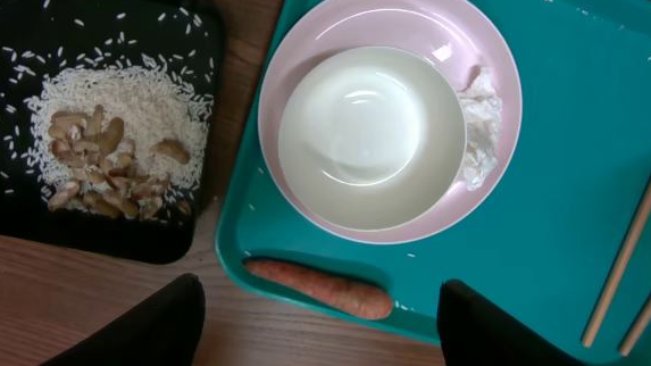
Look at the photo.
- What lateral and vertical jog brings the TCP onto the line toward the round plate @ 406,15? Reply in plain English.
- About 0.06m right and 0.05m up.
- Find the depth of the white bowl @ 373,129. Reply in plain English.
- Roughly 0.28m.
- What is the distance between the camera and the round plate @ 406,15? Reply in plain English.
- It's 0.25m away.
- Please report the distance between the lens and the black tray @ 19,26. Reply in plain English.
- 0.26m from the camera.
